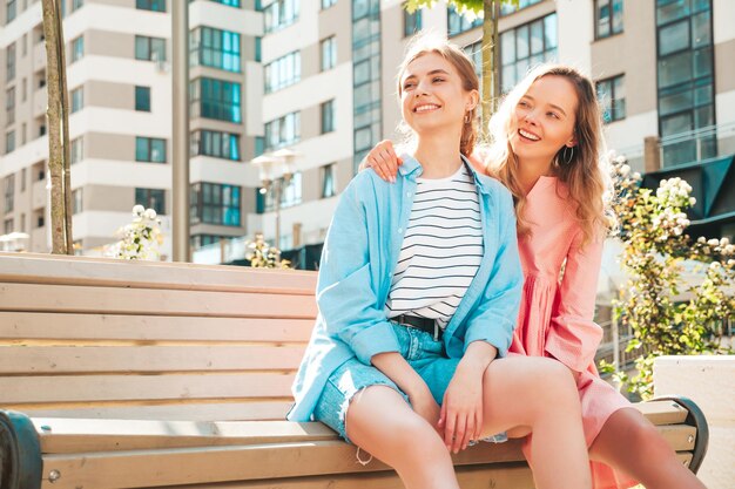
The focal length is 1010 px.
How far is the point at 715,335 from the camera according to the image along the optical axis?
7273 millimetres

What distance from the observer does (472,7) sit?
623 centimetres

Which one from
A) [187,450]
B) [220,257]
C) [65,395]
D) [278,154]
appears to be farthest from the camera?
[220,257]

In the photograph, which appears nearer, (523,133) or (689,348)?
(523,133)

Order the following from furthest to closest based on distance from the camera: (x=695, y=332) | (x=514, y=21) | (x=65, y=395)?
(x=514, y=21) > (x=695, y=332) > (x=65, y=395)

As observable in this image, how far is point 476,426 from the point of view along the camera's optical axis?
2.61 metres

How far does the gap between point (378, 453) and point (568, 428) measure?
51cm

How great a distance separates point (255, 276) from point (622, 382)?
162 inches

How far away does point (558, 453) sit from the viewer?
8.34 ft

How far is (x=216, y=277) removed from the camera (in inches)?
150

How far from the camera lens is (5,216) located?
166ft

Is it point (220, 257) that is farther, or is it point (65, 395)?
point (220, 257)

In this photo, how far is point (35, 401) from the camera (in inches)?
130

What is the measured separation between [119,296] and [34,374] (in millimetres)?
398

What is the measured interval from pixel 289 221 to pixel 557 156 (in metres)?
33.6

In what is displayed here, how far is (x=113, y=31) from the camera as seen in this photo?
43.4 m

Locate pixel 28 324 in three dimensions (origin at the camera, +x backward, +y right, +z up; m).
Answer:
(-3.37, -1.13, -0.27)

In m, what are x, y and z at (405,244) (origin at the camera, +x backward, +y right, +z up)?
(-3.02, 0.11, 0.00)

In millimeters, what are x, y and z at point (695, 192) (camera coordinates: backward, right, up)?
(-16938, 5495, 865)

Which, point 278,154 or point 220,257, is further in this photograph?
point 220,257

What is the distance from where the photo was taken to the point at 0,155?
165ft

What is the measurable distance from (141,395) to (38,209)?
46806mm

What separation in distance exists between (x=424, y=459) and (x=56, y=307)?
163 cm
